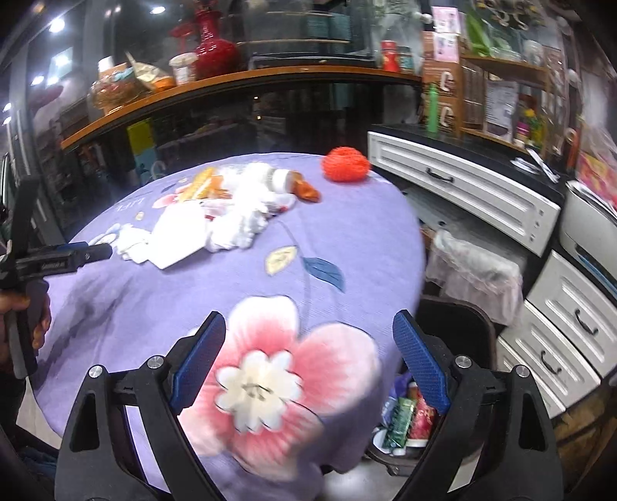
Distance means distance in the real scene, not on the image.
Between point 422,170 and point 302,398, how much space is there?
2.595 feet

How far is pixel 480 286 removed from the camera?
22.58 inches

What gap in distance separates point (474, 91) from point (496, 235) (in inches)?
23.75

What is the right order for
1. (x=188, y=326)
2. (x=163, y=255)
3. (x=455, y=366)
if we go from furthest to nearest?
(x=163, y=255), (x=188, y=326), (x=455, y=366)

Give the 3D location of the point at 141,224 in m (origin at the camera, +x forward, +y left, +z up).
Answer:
(0.380, 0.329, 0.049)

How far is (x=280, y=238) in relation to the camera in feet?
0.946

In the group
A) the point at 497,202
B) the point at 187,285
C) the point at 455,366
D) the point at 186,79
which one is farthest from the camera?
the point at 186,79

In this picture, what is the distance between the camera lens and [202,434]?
0.111 meters

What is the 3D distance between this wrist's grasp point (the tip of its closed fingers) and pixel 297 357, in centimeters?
5.4

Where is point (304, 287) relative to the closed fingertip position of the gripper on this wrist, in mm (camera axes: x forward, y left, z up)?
(91, 5, 1)

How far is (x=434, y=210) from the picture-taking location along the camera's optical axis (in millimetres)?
861

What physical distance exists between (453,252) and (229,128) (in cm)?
188.6

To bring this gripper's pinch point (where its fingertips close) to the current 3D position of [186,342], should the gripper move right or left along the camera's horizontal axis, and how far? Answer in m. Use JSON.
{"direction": "left", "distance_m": 0.051}

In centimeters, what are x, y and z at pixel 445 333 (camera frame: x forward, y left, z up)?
(41.0, -28.3, -17.4)

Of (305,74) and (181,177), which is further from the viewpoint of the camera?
(305,74)

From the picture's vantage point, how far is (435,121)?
722mm

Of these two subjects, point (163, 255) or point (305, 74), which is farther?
point (305, 74)

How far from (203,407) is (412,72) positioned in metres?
1.317

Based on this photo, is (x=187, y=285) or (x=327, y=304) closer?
(x=327, y=304)

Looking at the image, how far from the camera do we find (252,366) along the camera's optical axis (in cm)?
15.7

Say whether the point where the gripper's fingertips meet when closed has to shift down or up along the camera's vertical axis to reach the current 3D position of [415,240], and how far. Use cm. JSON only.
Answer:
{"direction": "up", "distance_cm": 4.8}

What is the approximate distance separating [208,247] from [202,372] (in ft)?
0.710

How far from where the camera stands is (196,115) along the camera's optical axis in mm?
1531

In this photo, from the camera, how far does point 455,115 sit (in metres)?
0.712

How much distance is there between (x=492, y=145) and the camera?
1.889 ft

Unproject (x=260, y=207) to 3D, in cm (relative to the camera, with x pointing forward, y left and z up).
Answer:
(32.2, 6.8, 5.9)

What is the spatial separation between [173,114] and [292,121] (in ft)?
2.983
